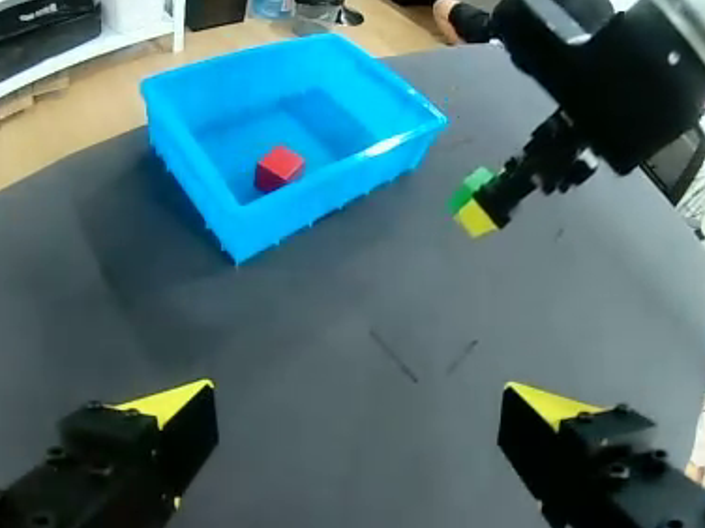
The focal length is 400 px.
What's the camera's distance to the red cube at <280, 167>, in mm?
308

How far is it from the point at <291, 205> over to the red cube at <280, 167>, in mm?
53

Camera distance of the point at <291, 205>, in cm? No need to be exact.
27

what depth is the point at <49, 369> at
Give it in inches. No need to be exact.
8

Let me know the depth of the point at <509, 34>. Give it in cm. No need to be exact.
16

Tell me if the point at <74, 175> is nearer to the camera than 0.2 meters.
No

